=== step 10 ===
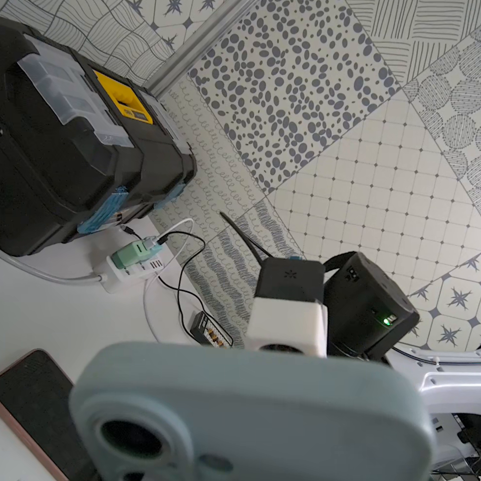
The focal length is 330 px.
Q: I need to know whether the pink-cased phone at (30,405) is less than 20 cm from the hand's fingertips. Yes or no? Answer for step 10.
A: no
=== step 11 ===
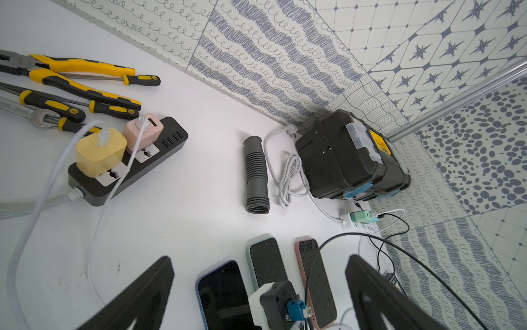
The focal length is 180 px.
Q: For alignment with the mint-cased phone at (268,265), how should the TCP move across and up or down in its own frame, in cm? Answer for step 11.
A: 1.5 to the right and 21.2 down
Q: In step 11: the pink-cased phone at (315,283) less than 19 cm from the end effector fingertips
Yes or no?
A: no
